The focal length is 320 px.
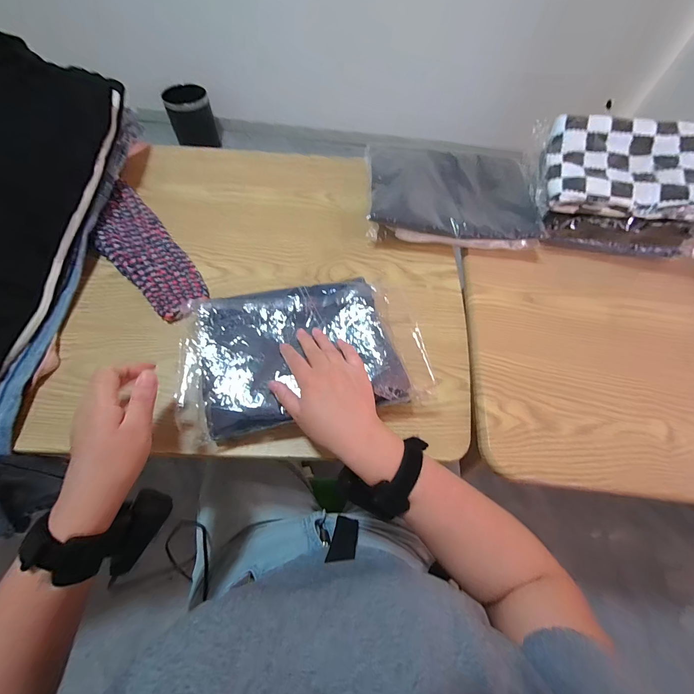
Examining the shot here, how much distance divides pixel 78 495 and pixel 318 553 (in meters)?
0.271

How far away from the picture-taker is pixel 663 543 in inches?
43.85

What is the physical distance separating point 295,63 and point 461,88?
1071 millimetres

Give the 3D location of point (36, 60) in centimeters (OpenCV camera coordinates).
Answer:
(-53.1, -49.0, 55.0)

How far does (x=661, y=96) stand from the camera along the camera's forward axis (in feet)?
5.315

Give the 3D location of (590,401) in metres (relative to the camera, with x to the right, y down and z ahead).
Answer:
(0.332, 0.074, 0.437)

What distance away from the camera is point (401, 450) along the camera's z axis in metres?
0.305

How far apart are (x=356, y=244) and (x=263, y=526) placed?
47.9 centimetres

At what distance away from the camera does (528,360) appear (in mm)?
468

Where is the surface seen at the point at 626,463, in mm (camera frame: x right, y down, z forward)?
(339, 141, 390)

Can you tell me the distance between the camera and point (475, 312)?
19.23 inches

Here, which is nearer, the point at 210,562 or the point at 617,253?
the point at 210,562

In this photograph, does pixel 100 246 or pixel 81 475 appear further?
pixel 100 246

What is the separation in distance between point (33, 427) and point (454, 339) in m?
0.552

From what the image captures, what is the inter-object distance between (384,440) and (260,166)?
0.584 meters

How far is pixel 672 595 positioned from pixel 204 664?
1597mm

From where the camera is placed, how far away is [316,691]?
191mm

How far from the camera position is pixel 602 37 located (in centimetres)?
158.2

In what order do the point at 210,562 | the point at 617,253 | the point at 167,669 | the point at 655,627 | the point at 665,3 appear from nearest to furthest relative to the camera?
the point at 167,669
the point at 210,562
the point at 617,253
the point at 655,627
the point at 665,3

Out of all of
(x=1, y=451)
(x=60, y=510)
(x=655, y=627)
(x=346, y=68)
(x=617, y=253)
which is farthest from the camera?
(x=346, y=68)

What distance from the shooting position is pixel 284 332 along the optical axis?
406mm

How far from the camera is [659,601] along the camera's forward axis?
3.551 ft
